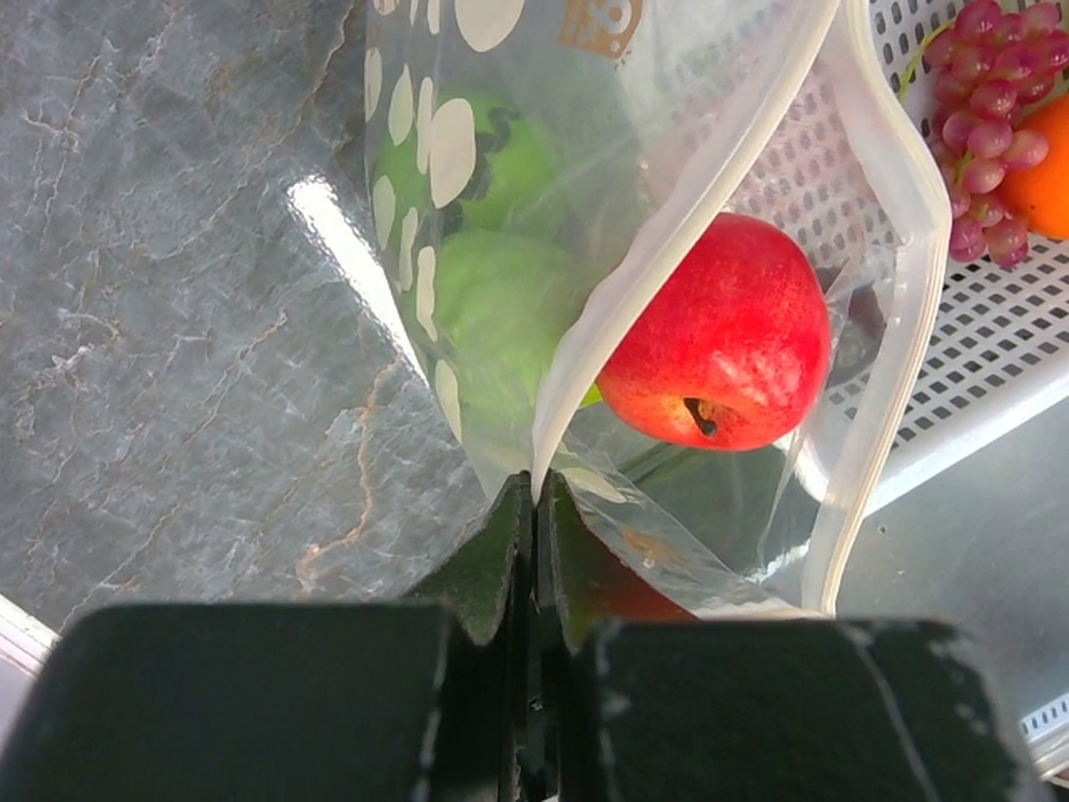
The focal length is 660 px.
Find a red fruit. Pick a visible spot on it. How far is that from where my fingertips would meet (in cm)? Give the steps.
Where the fingertips would meet: at (537, 486), depth ≈ 14.9 cm
Red fruit: at (719, 368), depth ≈ 19.2 cm
Ahead = object depth - fingertip depth = 19.2 - 14.9 = 4.3 cm
Right of the fingertips ≈ 5.3 cm
Down from the fingertips ≈ -2.9 cm
Total distance = sqrt(ahead^2 + right^2 + down^2) = sqrt(4.3^2 + 5.3^2 + (-2.9)^2) = 7.4 cm
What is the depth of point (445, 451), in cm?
38.8
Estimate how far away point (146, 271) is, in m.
0.32
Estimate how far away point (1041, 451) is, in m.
0.49
